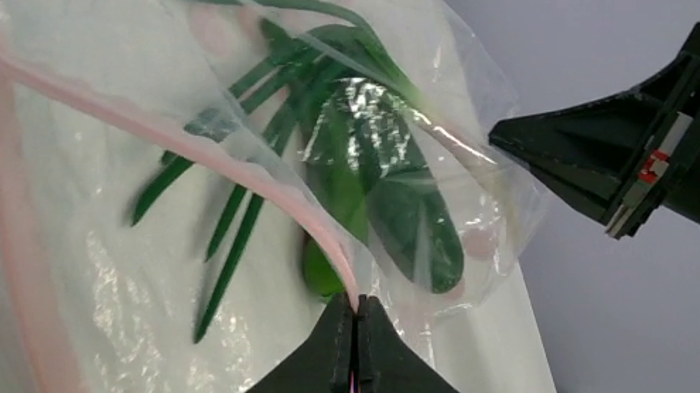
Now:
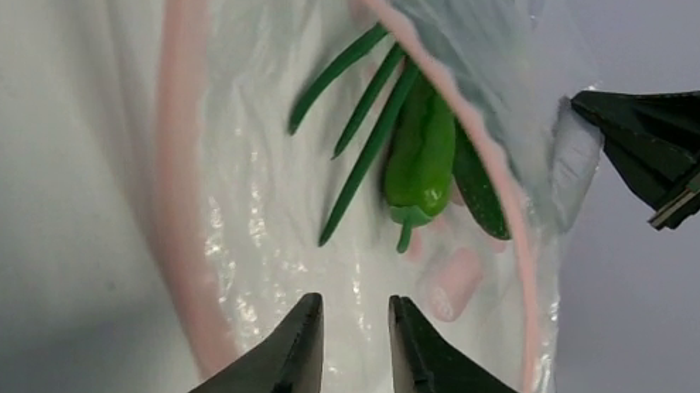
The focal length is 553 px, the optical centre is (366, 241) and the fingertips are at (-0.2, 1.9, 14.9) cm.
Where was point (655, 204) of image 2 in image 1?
[601, 220]
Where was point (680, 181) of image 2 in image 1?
[615, 199]
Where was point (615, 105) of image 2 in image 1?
[535, 129]
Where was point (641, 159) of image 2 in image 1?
[571, 182]
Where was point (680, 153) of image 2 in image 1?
[604, 175]
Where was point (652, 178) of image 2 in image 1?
[588, 199]
